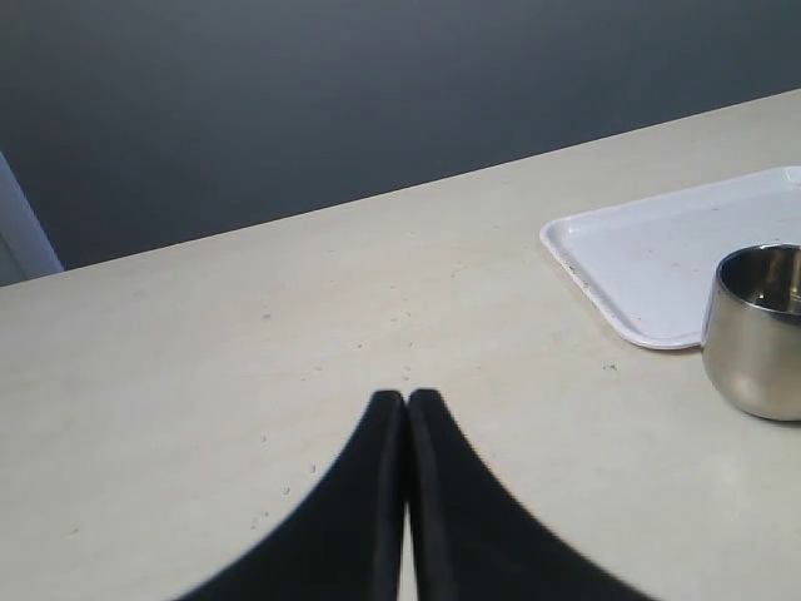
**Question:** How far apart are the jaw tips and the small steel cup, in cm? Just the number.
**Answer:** 27.6

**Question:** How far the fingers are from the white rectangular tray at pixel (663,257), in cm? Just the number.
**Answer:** 44.4

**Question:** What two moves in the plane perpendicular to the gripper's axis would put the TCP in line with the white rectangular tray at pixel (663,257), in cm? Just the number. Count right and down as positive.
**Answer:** (21.5, 9.4)

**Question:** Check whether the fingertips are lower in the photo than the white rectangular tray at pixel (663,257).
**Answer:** yes

